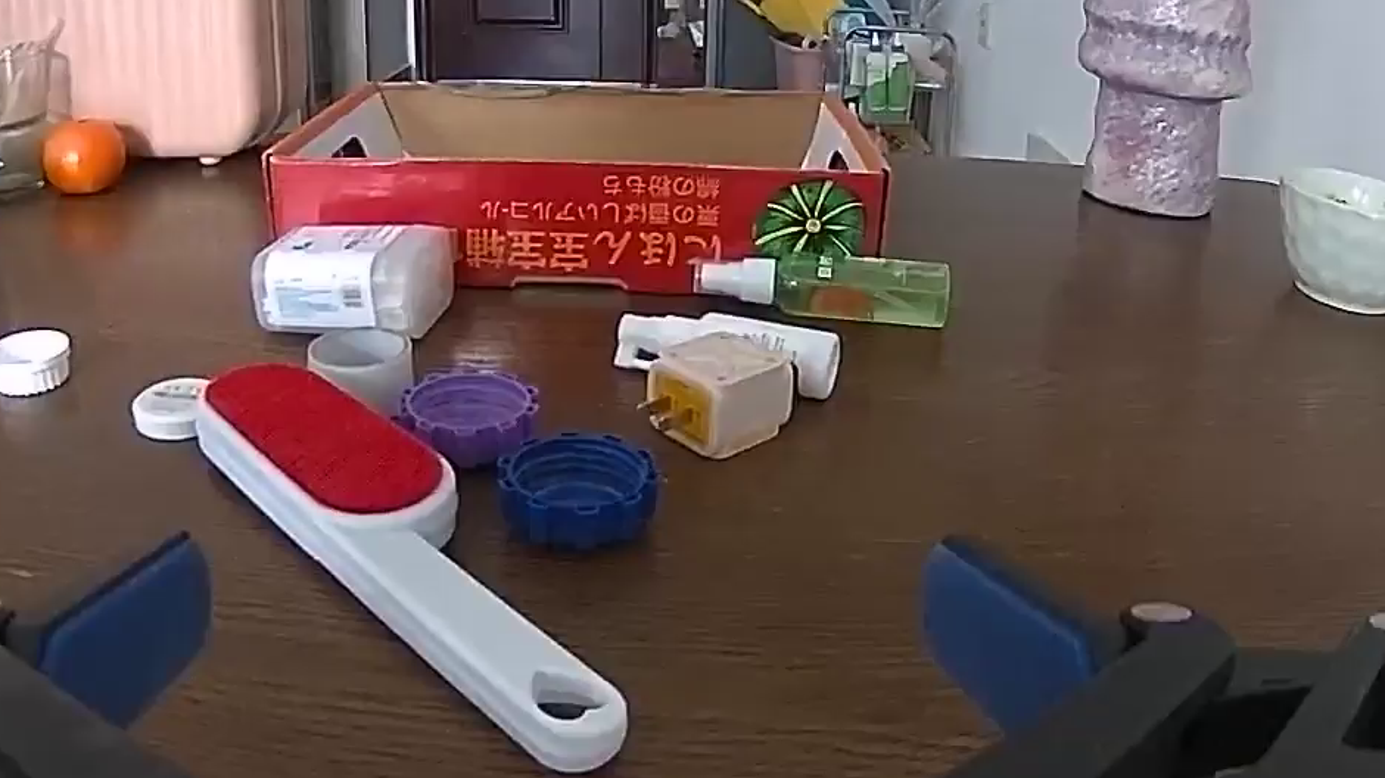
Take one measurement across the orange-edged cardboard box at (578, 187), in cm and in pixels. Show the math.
Physical span ≈ 32.3 cm
Endpoints: (265, 176), (885, 198)
Span in the image = sqrt((885 - 265)^2 + (198 - 176)^2) = 620 px
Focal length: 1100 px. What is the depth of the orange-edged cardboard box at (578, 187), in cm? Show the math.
Depth = focal length * physical span / span in the image = 1100 * 32.3 / 620 = 57.3 cm
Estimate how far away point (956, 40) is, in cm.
225.0
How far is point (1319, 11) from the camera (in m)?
0.772
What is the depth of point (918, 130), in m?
2.285
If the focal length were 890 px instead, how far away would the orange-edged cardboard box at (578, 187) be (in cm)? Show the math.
Depth = focal length * physical span / span in the image = 890 * 32.3 / 620 = 46.4 cm
